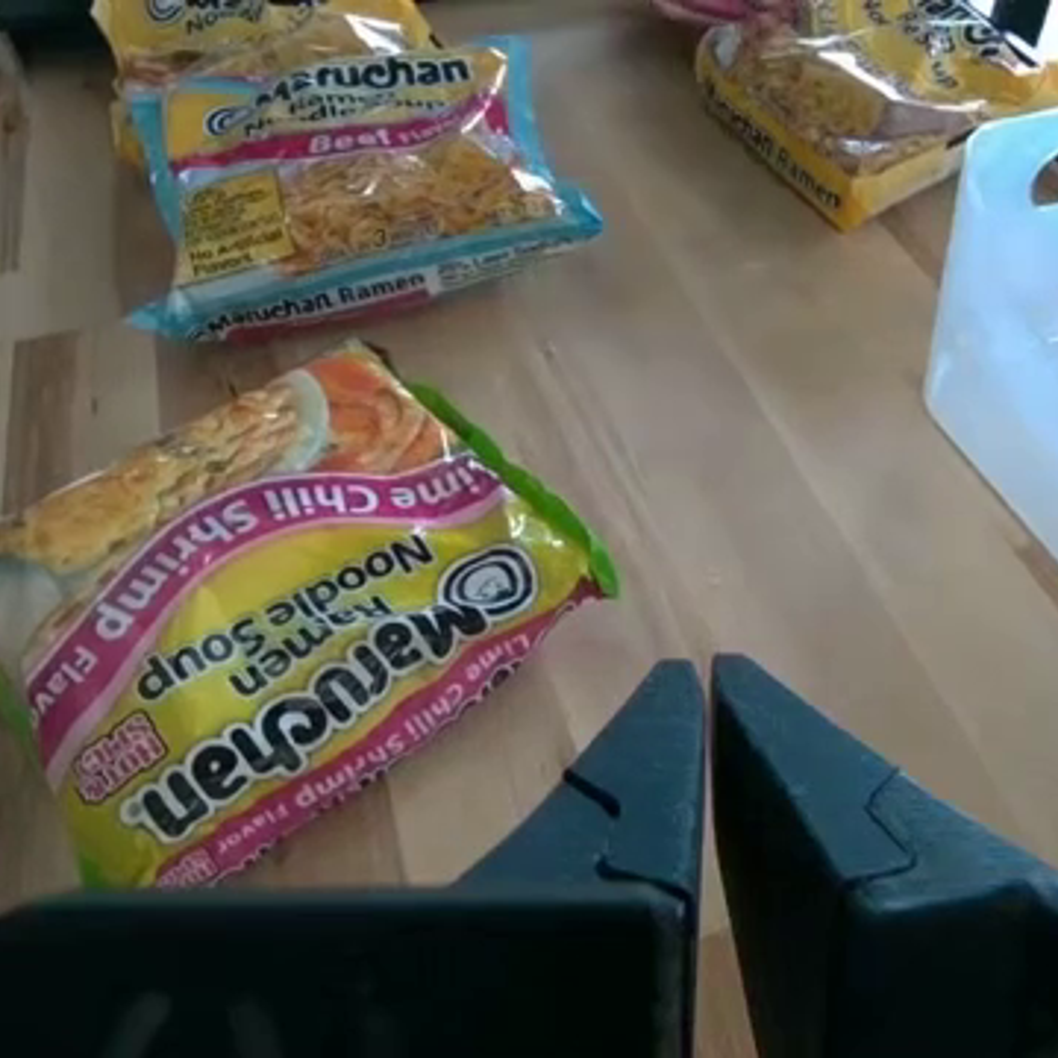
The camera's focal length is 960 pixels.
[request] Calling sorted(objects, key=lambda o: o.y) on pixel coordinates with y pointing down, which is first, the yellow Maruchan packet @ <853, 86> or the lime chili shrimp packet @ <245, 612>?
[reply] the yellow Maruchan packet
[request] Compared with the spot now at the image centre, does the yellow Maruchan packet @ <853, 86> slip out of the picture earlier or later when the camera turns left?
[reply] earlier
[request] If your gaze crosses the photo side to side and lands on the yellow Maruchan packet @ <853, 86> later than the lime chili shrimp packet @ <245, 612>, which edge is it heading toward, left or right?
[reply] right
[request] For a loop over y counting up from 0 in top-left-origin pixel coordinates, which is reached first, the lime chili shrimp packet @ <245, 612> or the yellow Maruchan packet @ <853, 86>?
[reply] the yellow Maruchan packet
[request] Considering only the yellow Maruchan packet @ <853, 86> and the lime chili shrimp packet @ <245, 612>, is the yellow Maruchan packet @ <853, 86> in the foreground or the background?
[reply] the background
